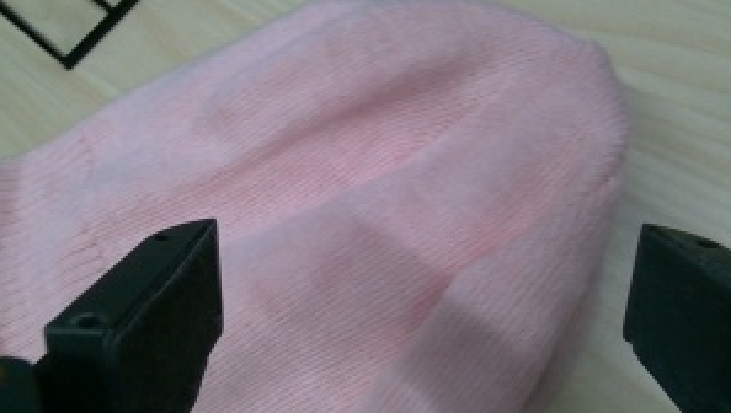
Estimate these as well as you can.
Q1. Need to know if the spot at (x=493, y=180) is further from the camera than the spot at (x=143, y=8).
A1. No

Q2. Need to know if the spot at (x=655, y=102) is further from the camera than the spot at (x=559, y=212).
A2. Yes

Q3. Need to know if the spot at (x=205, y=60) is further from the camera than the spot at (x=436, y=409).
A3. Yes

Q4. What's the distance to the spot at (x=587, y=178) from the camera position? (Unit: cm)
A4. 13.6

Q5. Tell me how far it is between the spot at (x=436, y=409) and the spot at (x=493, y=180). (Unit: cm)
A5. 6.1

